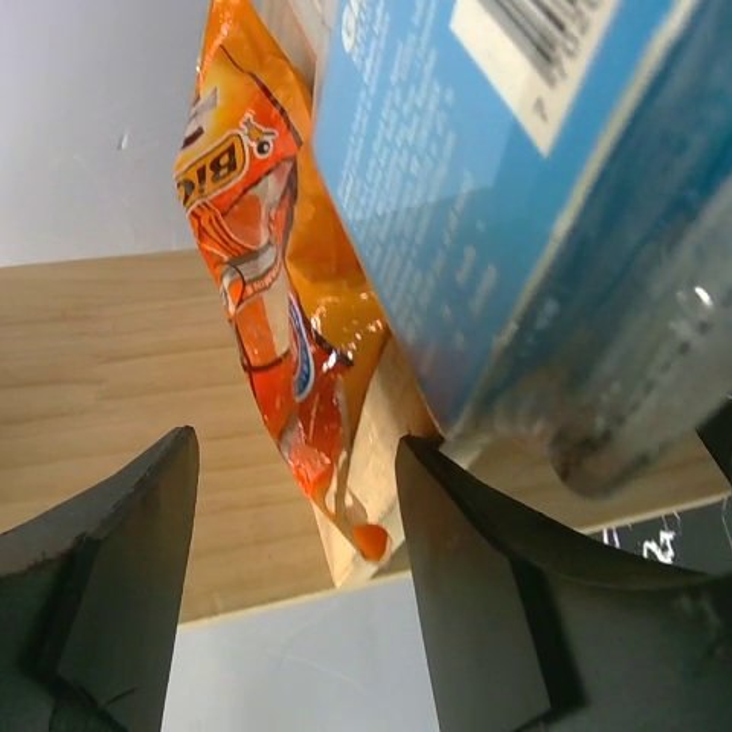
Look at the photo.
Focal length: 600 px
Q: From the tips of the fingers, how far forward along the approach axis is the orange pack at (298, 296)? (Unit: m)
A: 0.011
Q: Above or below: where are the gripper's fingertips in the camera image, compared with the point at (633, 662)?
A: above
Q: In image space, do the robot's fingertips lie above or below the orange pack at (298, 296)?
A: below
